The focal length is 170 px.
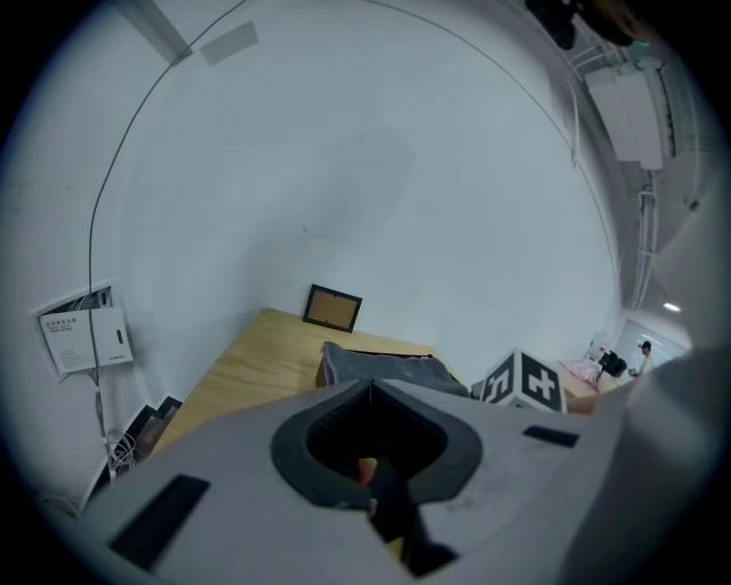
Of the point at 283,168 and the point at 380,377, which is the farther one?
the point at 283,168

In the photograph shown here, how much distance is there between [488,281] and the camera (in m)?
0.579

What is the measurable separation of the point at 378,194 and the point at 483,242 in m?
0.404

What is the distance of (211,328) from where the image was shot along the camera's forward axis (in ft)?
1.455

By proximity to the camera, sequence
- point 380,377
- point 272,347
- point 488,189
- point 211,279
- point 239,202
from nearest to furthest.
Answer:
point 380,377 < point 272,347 < point 239,202 < point 211,279 < point 488,189

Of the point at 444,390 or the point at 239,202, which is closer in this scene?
the point at 444,390

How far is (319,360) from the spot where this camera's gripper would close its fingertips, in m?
0.277

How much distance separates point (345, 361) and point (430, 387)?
143mm

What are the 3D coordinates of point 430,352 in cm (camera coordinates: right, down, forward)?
(22.1, 21.2, 56.9)

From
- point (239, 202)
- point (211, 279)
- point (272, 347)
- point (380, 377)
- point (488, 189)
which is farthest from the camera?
point (488, 189)

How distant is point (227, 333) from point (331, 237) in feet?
1.474

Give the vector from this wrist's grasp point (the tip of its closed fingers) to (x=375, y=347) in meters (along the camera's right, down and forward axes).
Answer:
(0.015, 0.106, 0.371)

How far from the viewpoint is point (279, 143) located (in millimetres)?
348

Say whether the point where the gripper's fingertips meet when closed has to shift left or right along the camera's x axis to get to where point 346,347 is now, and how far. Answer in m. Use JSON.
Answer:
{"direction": "left", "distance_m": 0.061}

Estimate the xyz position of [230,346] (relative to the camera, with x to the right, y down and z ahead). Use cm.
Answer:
(-26.3, 10.4, 27.2)

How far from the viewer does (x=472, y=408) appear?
6.4 cm

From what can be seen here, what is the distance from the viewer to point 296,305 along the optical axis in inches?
18.88

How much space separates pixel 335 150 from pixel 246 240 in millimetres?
345

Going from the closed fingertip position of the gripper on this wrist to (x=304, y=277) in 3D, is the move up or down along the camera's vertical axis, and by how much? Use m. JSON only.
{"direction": "up", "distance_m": 0.097}

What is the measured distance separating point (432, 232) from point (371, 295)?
10.51 inches

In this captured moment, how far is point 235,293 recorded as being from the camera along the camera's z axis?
17.12 inches

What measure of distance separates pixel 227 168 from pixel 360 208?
1.308 feet

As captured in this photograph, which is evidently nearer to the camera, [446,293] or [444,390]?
[444,390]

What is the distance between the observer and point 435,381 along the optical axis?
271mm

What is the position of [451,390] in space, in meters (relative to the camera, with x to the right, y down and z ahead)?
(0.143, 0.166, 0.252)

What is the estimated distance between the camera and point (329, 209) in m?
0.427

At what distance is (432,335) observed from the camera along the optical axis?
1.947ft
